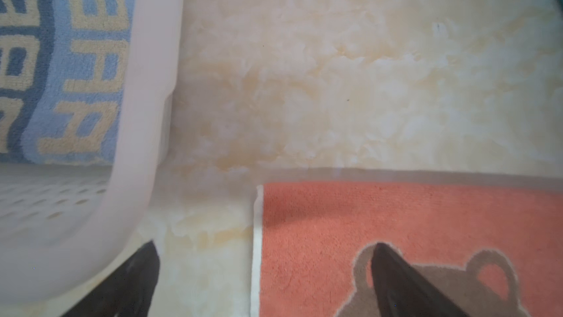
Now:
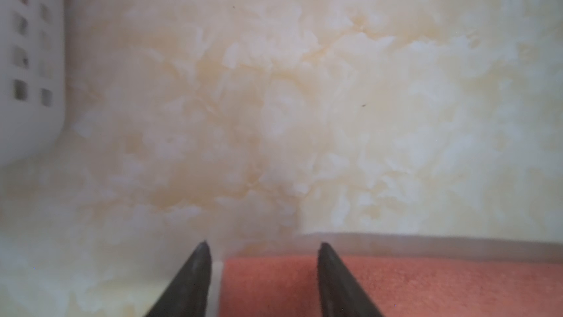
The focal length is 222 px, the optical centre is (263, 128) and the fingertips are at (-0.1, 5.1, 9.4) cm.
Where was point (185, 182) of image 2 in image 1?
[237, 152]
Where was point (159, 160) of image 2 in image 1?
[221, 139]
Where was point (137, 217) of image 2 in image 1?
[208, 175]
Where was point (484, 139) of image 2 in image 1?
[431, 118]
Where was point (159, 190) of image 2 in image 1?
[221, 157]
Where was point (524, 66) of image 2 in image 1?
[454, 70]
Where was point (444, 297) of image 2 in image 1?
[406, 200]
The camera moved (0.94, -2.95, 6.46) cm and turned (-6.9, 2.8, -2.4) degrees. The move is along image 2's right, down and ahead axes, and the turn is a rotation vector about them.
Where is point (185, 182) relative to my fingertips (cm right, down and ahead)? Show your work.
Match in image 1: (237, 152)
Lens distortion: small
With the camera's turn undone = (237, 152) rotated by (6.9, -2.8, 2.4) degrees = (226, 124)
Disparity in y = 124 − 182 = -58 px
Pixels from centre = 124 − 128 = -4 px
Depth = (focal length × move down − pixels from centre × move ahead) / disparity = (222 × (-2.95) − (-4) × 6.46) / (-58) = (-654.9 − (-25.84)) / (-58) = -629.06 / (-58) = 10.8 cm
Right of the camera ≈ -3.8 cm
Down from the camera ≈ 2.4 cm
Offset = (right, down, depth) − fingertips = (-3.8, 2.4, 10.8) − (-0.1, 5.1, 9.4) = (-3.7, -2.7, 1.4) cm
Between the fingers? no
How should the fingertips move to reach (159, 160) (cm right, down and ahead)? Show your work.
Match in image 1: (221, 139)
Lens distortion: small
With the camera's turn undone = (221, 139) rotated by (6.9, -2.8, 2.4) degrees = (210, 110)
Disparity in x = 210 − 159 = 51 px
Pixels from centre = 210 − 263 = -53 px
Depth = (focal length × move right − pixels from centre × move ahead) / disparity = (222 × 0.94 − (-53) × 6.46) / 51 = (208.68 − (-342.38)) / 51 = 551.06 / 51 = 10.8 cm
Right of the camera ≈ -5.1 cm
Down from the camera ≈ 1.4 cm
Offset = (right, down, depth) − fingertips = (-5.1, 1.4, 10.8) − (-0.1, 5.1, 9.4) = (-5.0, -3.7, 1.4) cm
Between the fingers? no
